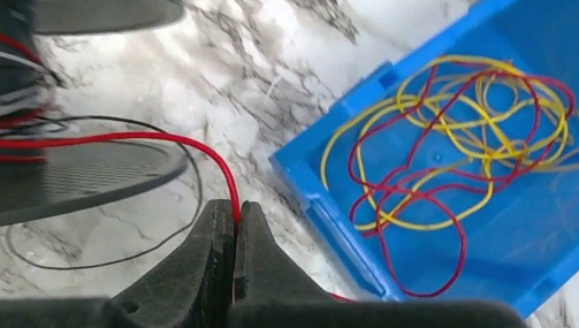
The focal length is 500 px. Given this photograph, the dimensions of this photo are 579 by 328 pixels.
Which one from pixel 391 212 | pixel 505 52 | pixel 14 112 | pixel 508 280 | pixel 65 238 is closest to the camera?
pixel 14 112

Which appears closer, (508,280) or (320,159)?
(508,280)

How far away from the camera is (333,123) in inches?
11.04

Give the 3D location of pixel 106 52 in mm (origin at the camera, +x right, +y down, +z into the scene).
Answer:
(-136, -83, 360)

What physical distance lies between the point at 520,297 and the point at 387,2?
242 millimetres

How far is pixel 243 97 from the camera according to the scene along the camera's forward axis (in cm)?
37.5

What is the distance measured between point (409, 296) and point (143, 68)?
249mm

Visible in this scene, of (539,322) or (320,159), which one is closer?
(320,159)

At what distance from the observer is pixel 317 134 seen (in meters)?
0.290

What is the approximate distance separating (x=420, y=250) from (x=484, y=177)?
7.5 centimetres

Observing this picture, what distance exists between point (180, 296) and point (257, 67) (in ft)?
1.036

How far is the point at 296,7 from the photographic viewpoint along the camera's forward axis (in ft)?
1.279

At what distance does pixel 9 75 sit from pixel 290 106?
0.233 metres

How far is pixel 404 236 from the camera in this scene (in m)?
0.381

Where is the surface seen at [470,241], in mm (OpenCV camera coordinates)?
(132, 56, 378)

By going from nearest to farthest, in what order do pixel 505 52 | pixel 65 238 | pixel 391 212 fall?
pixel 65 238
pixel 391 212
pixel 505 52

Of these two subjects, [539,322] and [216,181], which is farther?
[539,322]

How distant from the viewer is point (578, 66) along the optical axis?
1.197 feet

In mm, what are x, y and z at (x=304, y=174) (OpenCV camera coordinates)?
(9, 6, 321)

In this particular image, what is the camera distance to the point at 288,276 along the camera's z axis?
0.289 ft

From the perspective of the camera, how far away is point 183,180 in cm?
36.2

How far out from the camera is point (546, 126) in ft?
1.317

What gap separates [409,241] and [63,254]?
0.250 m
